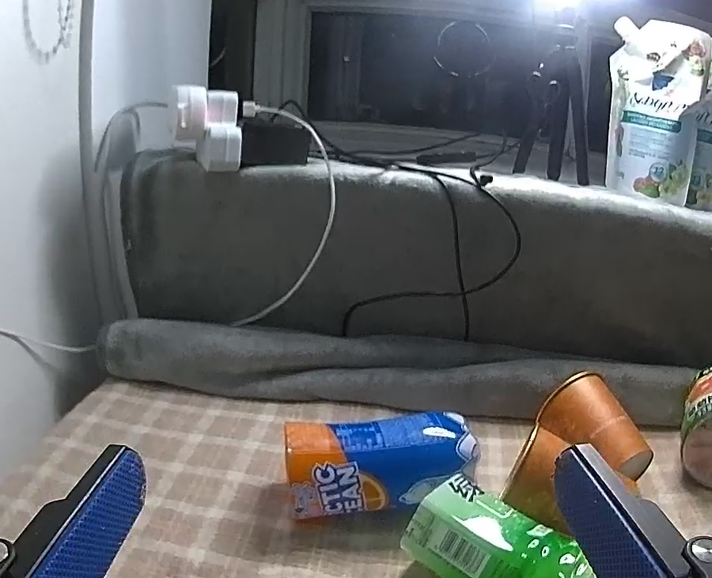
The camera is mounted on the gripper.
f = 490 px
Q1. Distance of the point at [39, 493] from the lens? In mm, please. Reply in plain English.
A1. 278 mm, roughly.

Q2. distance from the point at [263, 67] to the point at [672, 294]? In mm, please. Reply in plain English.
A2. Just about 969 mm.

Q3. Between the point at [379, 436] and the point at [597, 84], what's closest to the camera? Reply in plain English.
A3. The point at [379, 436].

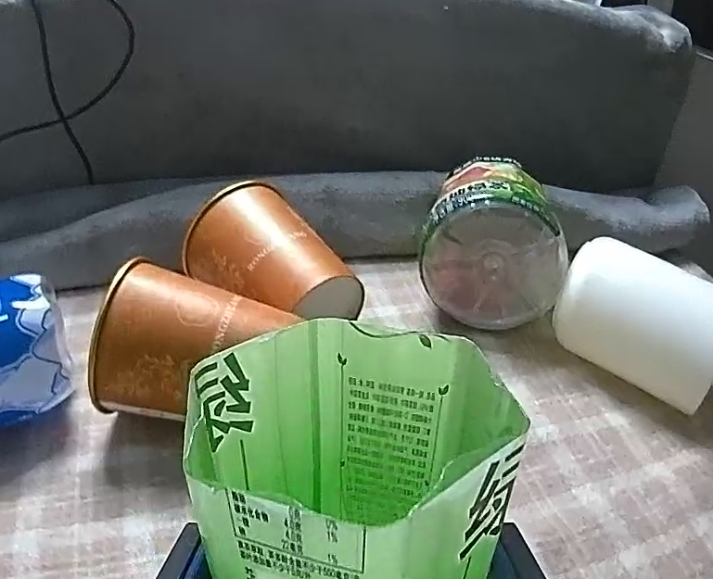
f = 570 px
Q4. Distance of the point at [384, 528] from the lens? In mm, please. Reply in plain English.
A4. 70 mm, roughly.

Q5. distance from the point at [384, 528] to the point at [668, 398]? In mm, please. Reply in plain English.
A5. Just about 257 mm.

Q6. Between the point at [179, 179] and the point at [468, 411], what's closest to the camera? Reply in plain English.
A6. The point at [468, 411].

